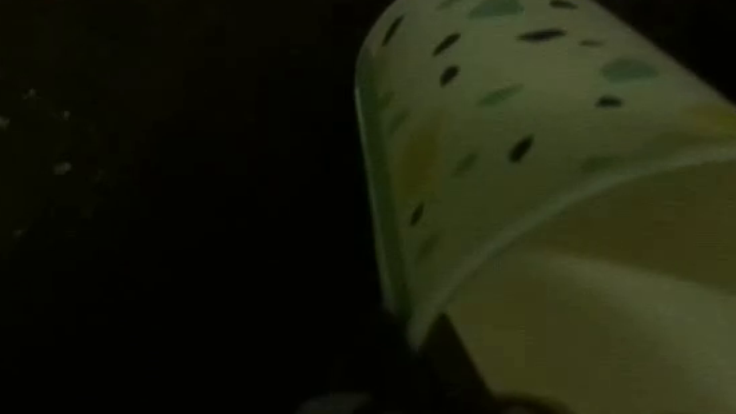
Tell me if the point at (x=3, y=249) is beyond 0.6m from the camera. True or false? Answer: false
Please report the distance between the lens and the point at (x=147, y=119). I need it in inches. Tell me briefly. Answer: The point at (x=147, y=119) appears at a camera distance of 10.1in.
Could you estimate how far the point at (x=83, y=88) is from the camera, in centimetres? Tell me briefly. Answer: From the lens, the point at (x=83, y=88) is about 24.6cm away.
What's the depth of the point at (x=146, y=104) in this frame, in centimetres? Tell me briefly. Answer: The estimated depth of the point at (x=146, y=104) from the camera is 25.4cm.
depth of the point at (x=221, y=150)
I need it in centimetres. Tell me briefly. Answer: The point at (x=221, y=150) has a depth from the camera of 26.8cm.
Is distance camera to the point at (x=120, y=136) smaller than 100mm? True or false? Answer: false
